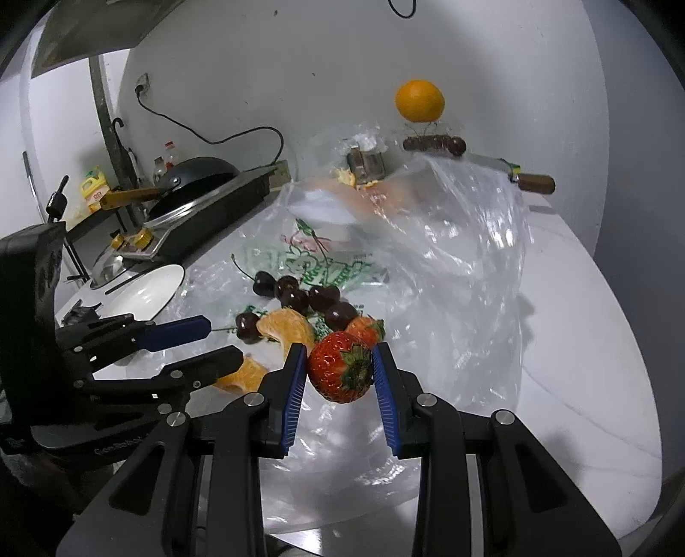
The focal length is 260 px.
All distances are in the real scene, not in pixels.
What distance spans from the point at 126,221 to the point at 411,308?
56.57 inches

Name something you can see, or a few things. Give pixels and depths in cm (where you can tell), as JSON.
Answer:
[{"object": "wooden handle", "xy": [533, 183], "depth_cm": 27.5}, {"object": "strawberry", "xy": [341, 371], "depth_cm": 10.7}, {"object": "stove", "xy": [221, 216], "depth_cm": 50.6}, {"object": "white tabletop", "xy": [578, 321]}]

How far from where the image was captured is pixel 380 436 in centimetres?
14.0

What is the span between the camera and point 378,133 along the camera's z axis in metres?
0.497

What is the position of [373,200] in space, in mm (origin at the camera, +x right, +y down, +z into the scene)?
(28, -64, 202)

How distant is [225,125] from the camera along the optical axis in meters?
0.680

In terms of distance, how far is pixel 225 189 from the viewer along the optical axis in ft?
1.612

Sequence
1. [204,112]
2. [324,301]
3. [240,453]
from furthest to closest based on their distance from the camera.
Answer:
[204,112], [324,301], [240,453]

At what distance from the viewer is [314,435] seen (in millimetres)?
149

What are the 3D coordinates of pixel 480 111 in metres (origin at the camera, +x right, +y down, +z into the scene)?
(0.329, -0.391, 0.453)

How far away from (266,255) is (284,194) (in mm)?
74

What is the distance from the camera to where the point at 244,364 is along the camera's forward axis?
0.601 ft

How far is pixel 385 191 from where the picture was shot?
19.2 centimetres

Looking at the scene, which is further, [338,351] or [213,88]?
[213,88]

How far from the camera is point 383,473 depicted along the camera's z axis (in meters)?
0.118

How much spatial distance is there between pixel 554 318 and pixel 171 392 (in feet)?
0.920

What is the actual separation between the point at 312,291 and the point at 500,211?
168mm

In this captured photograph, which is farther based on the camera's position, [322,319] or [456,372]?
[322,319]
